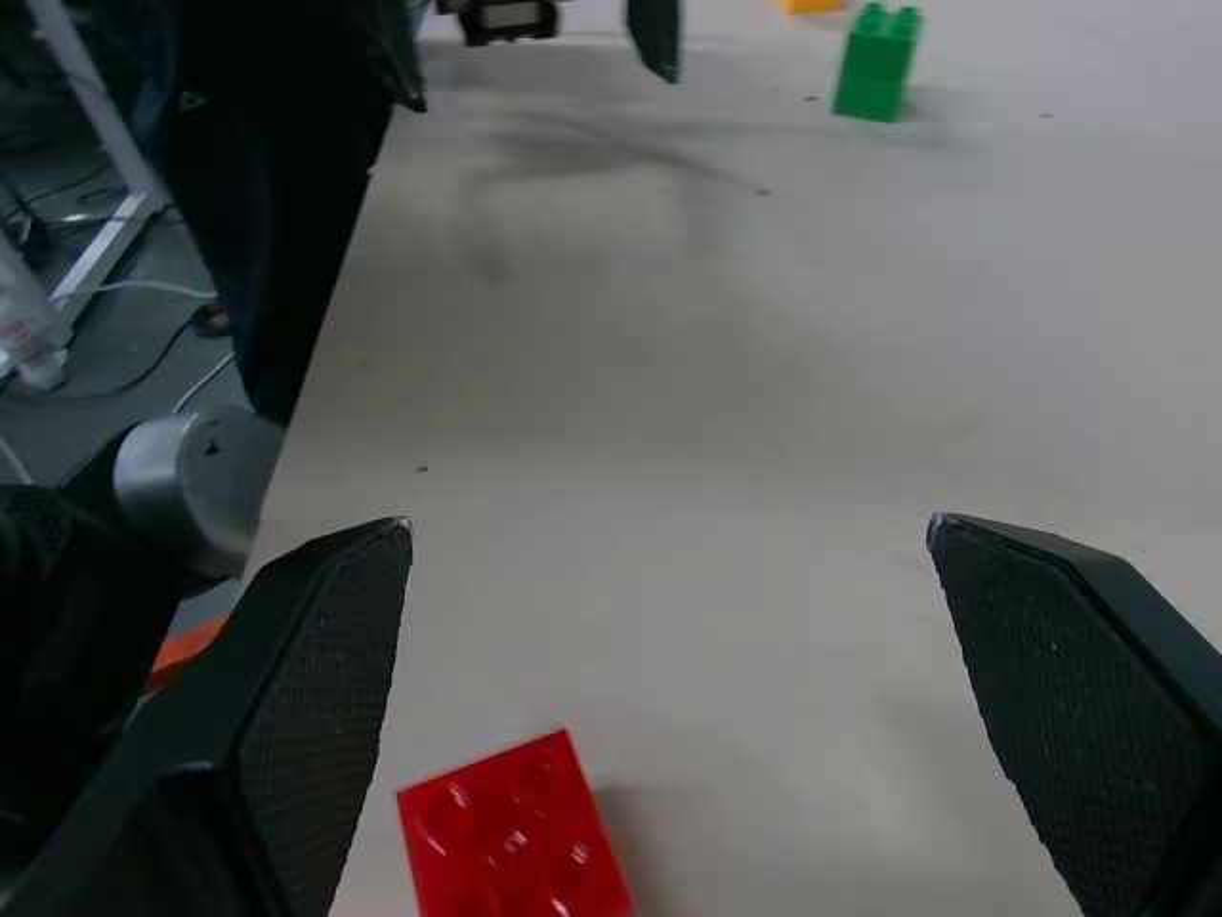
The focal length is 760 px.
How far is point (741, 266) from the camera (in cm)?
27.1
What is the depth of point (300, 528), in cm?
19.9
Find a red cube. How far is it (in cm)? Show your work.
Position in the image: (510, 828)
Endpoints: (414, 887), (603, 820)
Apparent size = √((603 - 414)² + (887 - 820)²) = 201 px
True size ≈ 2.9 cm
Distance = focal length × true size / apparent size = 760 × 2.9 / 201 = 11.0 cm
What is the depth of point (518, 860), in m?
0.111
